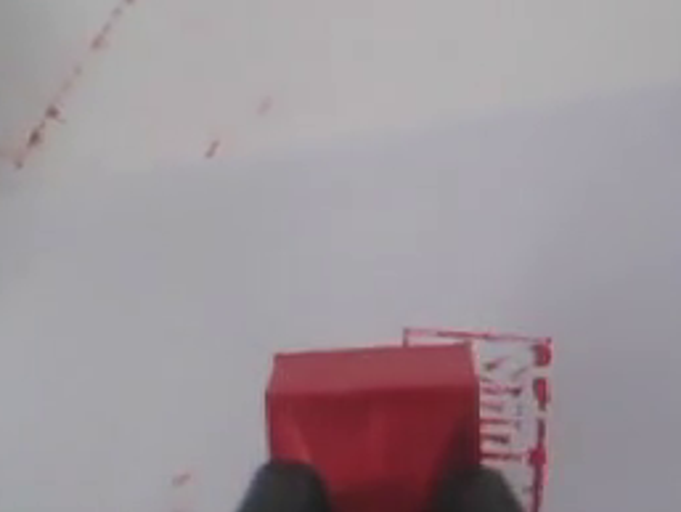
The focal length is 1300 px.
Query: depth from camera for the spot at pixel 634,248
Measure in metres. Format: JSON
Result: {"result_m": 0.178}
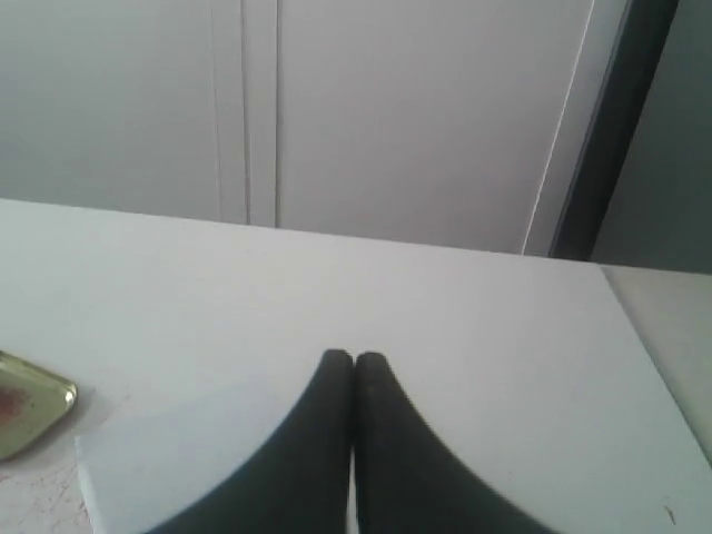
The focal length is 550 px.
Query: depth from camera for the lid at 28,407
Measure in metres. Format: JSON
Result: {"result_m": 0.445}
